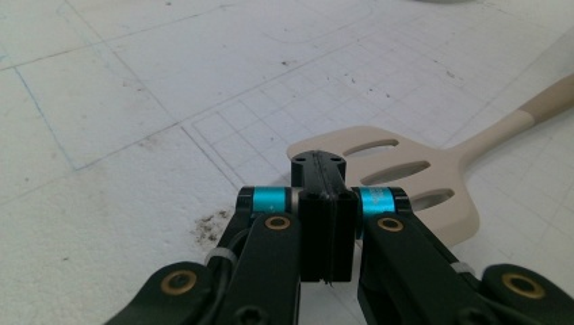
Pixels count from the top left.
Query: I want to know how far point <46, 30> is from the camera. Report lengths in centimeters. Answer in a sentence.
Result: Seen from the camera, point <46, 30> lies at a depth of 25.6 centimetres.
Query: Let me know the depth of point <401, 92>. Report lengths in centimeters. Answer in a sentence.
Result: The image puts point <401, 92> at a depth of 23.5 centimetres.
Query: Can you measure point <479, 94> to point <432, 111>, in centimeters? Answer in a sentence.
Result: The vector from point <479, 94> to point <432, 111> has a length of 5.6 centimetres.
Query: How far is point <148, 203> away from point <401, 92>, in centimeters? Answer in a sentence.
Result: The segment joining point <148, 203> and point <401, 92> has a length of 19.9 centimetres.
Query: What's the z-distance of point <148, 203> from the camera, in centimeters? Answer in a sentence.
Result: The camera depth at point <148, 203> is 15.7 centimetres.
Query: How far apart, point to point, are point <198, 84> and point <156, 109>, in centimeters? Answer in a sentence.
Result: The actual distance between point <198, 84> and point <156, 109> is close to 3.8 centimetres.
Query: How far away does point <156, 109> sit from the point where this was shot, in centimeters? Answer in a sentence.
Result: In this image, the depth of point <156, 109> is roughly 20.4 centimetres.
Query: What's the camera's distance to point <432, 111>, in centimeters? Answer in a sentence.
Result: From the viewpoint of this photo, point <432, 111> is 22.3 centimetres away.
